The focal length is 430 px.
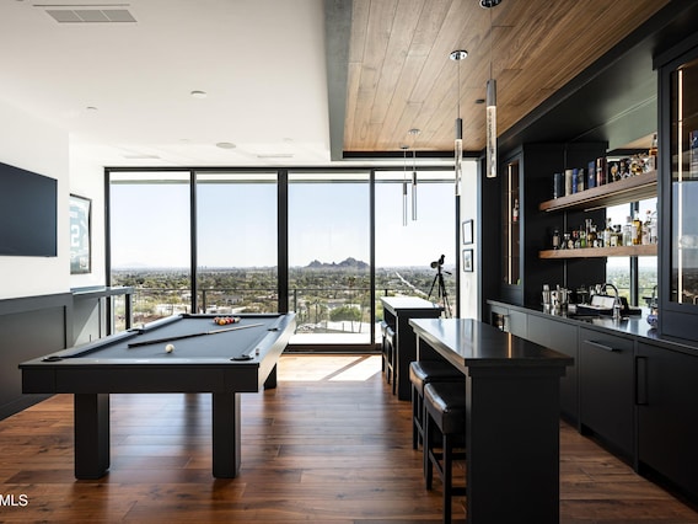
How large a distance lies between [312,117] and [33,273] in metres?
3.12

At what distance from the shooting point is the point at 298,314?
6434mm

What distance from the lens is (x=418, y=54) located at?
9.14ft

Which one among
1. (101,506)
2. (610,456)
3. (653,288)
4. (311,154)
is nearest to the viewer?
(101,506)

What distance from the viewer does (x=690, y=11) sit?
2.17 metres

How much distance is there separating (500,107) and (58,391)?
3.90 m

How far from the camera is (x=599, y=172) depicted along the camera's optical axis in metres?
3.63

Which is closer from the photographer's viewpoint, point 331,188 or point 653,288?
point 653,288

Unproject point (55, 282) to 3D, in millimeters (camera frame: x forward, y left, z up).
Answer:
(4398, 3083, -213)

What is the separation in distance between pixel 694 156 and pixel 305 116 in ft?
10.0

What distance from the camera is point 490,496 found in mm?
1917

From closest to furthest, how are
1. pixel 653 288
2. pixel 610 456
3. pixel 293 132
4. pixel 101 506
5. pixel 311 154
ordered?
pixel 101 506 → pixel 610 456 → pixel 653 288 → pixel 293 132 → pixel 311 154

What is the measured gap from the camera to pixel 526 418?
1.93m

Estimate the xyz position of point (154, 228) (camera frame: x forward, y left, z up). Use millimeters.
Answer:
(6365, 2943, 511)

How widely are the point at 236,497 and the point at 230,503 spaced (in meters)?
0.06

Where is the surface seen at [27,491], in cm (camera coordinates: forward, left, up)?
(244, 188, -134)

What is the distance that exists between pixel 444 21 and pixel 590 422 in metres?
2.90

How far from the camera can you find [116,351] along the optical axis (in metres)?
2.78

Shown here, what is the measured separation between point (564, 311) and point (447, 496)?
2.36 meters

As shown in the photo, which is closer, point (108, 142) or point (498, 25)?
point (498, 25)

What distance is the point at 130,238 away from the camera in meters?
6.37

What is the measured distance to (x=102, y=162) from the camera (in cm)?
605

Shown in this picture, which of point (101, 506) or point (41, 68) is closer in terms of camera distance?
point (101, 506)
